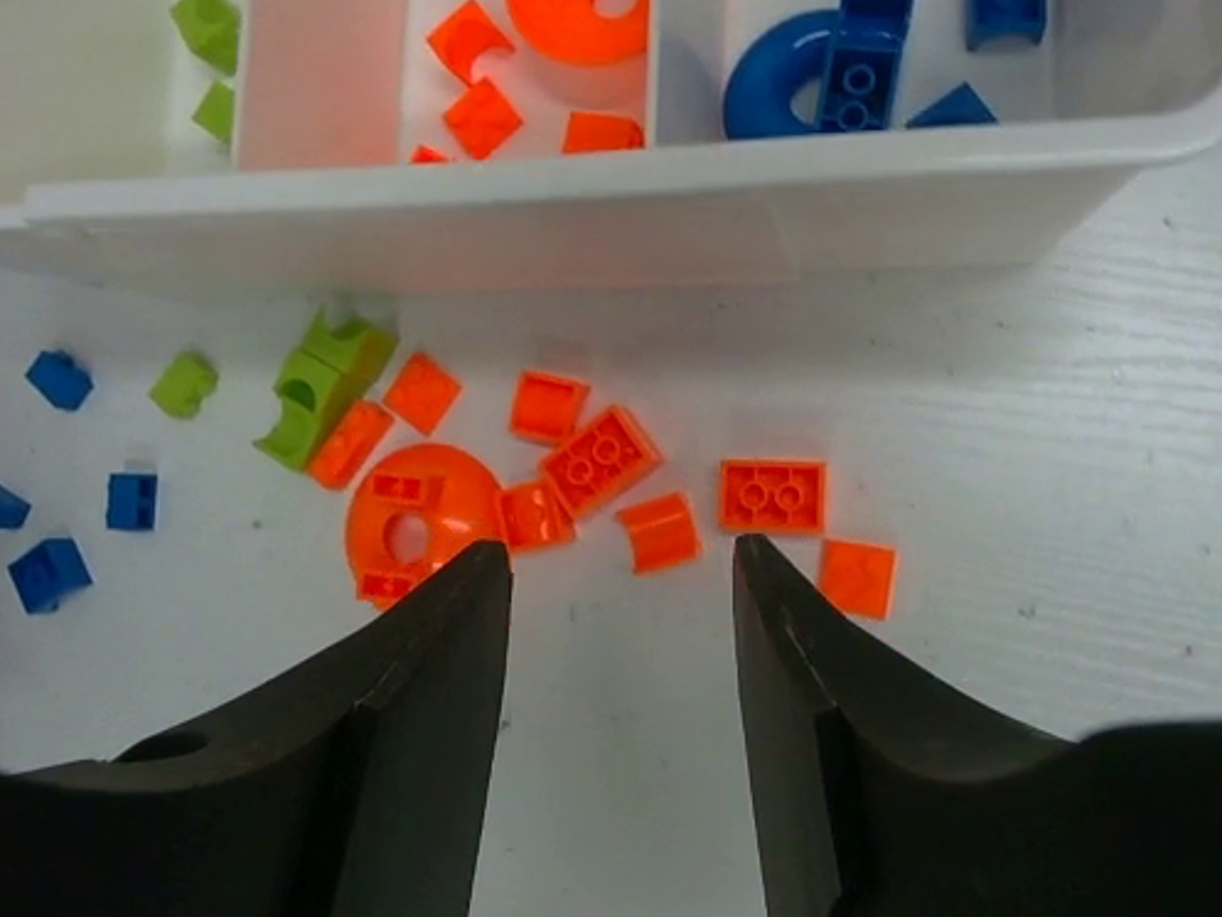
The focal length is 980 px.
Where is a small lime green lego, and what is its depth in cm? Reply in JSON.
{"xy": [188, 382], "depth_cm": 26.4}
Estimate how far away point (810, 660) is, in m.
0.093
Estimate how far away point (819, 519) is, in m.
0.214
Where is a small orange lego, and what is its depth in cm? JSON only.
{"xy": [421, 394], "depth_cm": 25.1}
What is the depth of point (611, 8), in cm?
22.8
